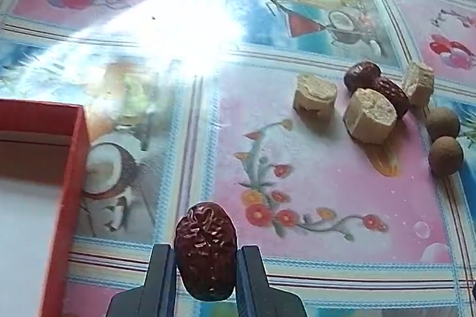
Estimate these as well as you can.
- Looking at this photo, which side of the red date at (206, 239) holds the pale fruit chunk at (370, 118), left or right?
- right
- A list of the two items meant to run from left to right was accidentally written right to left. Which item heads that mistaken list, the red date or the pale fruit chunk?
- the pale fruit chunk
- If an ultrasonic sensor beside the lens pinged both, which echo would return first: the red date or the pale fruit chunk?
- the red date
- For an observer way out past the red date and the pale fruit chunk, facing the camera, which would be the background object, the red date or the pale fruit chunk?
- the red date
